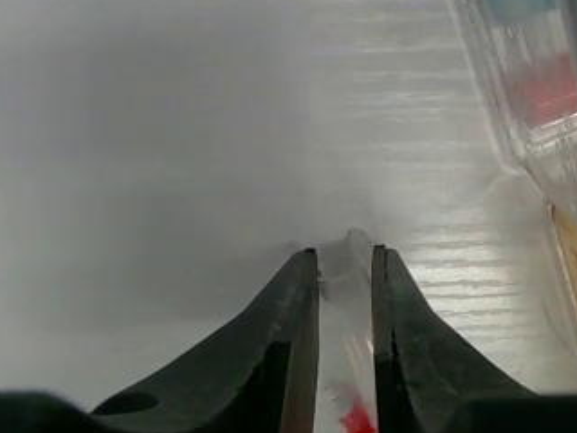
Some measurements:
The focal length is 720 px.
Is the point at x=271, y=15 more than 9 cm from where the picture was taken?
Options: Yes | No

Yes

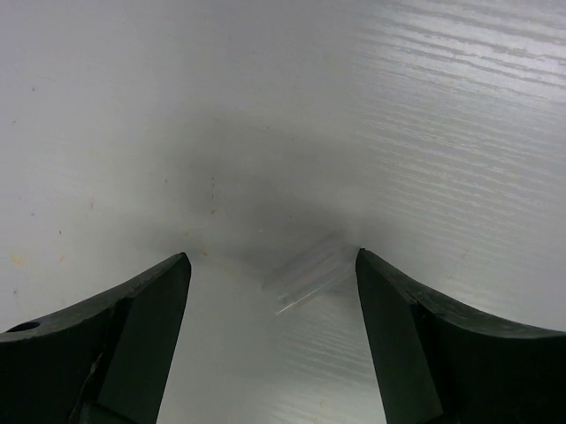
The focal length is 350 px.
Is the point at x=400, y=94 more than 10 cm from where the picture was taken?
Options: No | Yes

Yes

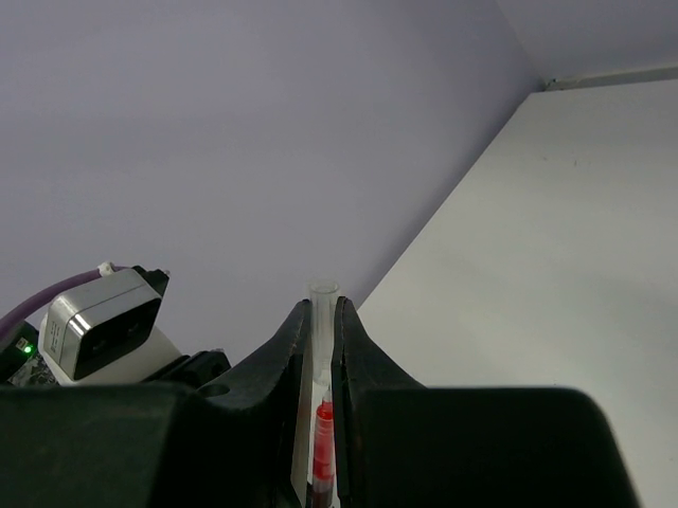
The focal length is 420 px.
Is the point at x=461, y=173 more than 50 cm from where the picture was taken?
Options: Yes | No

Yes

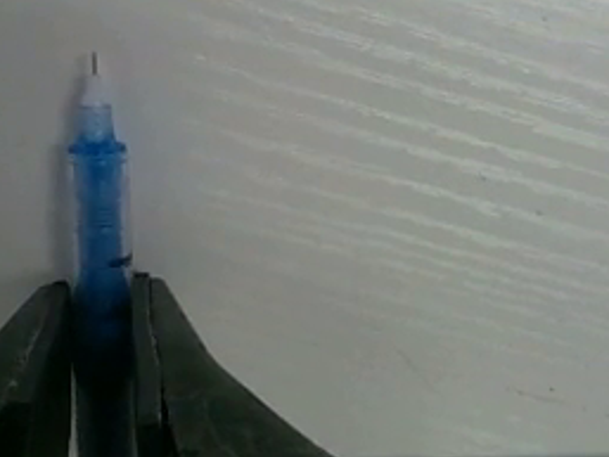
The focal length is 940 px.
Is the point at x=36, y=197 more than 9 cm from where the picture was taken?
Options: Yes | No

Yes

